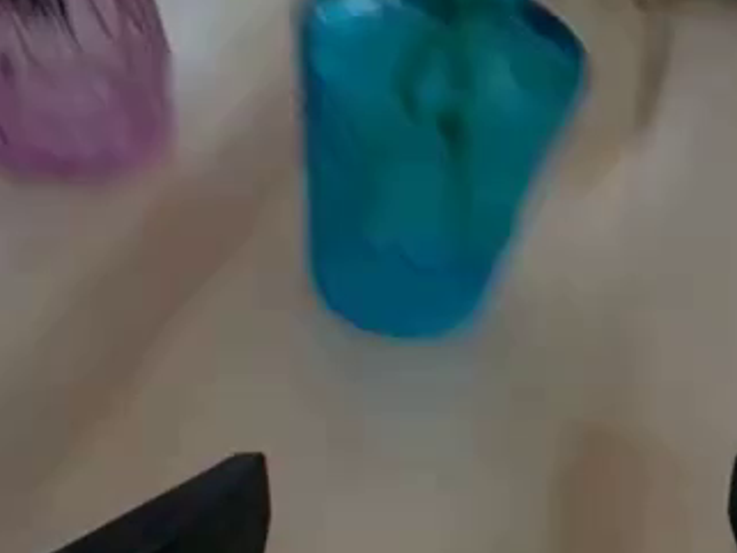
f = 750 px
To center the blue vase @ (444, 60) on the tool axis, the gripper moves 1.0 centimetres left and 6.2 centimetres up.
